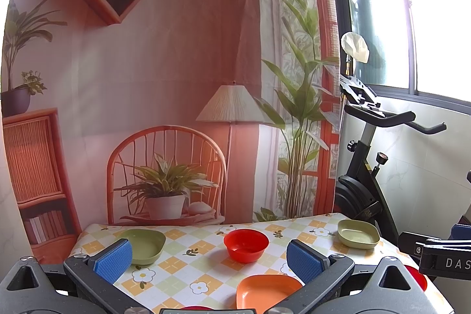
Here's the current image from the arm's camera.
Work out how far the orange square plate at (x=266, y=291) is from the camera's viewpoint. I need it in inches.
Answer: I'd estimate 19.7 inches.
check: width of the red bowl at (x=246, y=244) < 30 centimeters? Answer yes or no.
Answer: Yes
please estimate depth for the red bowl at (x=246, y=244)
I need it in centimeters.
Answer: Approximately 66.5 centimeters.
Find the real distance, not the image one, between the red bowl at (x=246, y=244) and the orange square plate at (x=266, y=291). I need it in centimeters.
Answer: About 18.0 centimeters apart.
